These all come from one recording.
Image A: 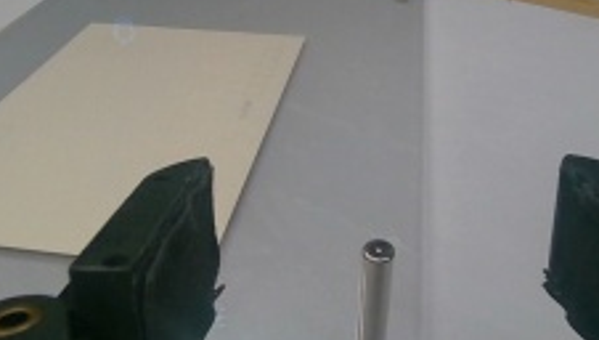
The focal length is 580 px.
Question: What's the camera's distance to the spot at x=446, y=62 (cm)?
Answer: 31.7

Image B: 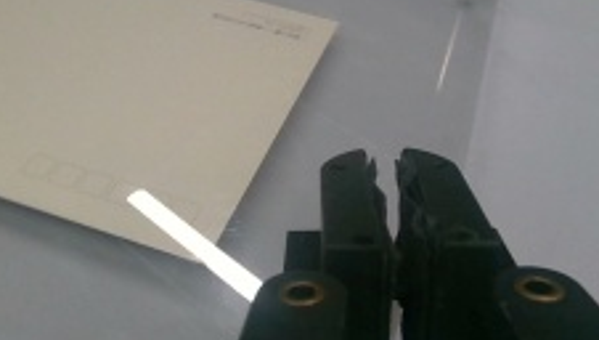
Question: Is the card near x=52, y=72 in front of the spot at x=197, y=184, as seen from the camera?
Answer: No

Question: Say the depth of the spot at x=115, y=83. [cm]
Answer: 23.4

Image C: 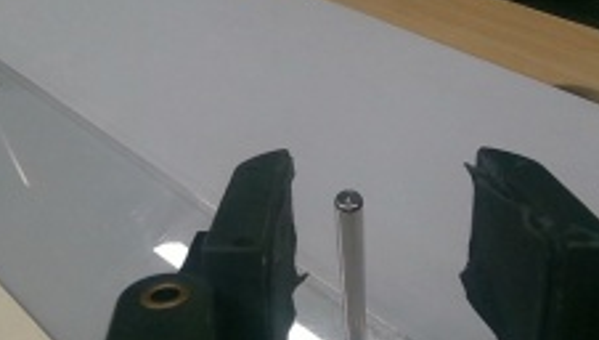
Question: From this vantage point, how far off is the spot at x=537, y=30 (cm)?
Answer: 33.1

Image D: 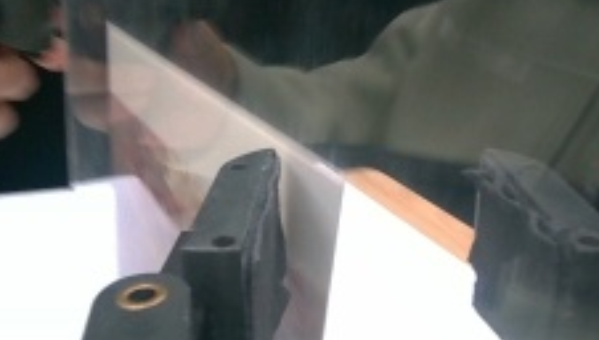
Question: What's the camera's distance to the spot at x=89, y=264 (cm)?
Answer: 48.1

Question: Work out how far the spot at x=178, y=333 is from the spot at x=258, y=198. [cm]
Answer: 3.1

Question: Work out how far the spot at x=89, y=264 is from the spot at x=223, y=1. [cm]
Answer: 39.3

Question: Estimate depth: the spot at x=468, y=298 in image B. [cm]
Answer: 7.8

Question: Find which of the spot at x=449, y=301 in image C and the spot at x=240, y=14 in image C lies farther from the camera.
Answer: spot at x=240, y=14 in image C

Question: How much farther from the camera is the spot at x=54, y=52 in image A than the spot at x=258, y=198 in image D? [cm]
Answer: 24.4

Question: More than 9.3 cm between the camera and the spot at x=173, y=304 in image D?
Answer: No

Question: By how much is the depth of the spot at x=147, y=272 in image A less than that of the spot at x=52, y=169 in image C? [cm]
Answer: 16.2

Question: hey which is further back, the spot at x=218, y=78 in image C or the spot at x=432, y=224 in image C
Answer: spot at x=218, y=78 in image C

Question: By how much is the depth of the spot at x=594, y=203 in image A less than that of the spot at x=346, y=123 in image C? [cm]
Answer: 16.3

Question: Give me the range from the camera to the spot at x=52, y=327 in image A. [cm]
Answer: 6.4

